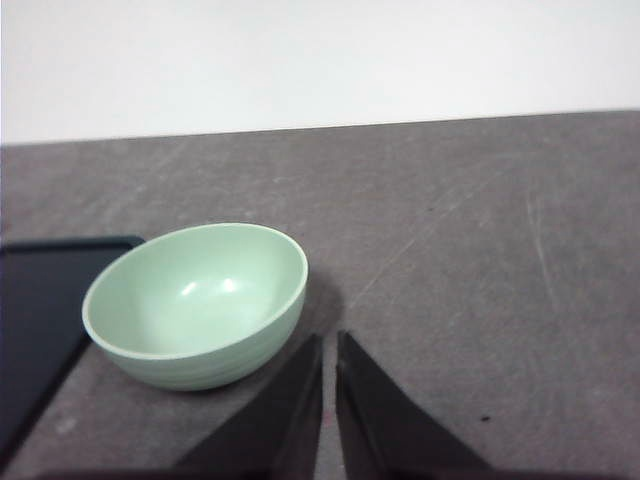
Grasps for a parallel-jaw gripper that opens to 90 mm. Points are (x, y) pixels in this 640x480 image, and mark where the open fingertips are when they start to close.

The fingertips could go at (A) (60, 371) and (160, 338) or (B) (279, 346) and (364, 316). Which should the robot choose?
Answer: A

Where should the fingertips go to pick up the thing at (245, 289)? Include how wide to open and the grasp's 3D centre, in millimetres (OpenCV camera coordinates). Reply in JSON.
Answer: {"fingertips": [[61, 392], [168, 332]], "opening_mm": 64, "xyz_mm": [-124, 72, 269]}

